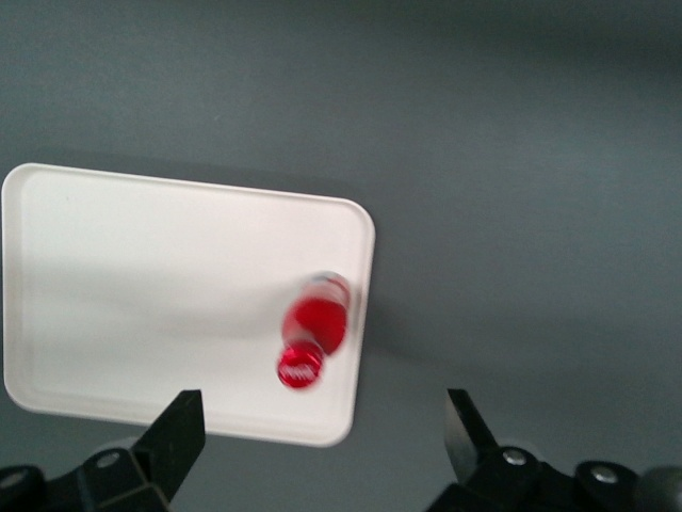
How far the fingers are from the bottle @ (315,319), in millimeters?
151 millimeters.
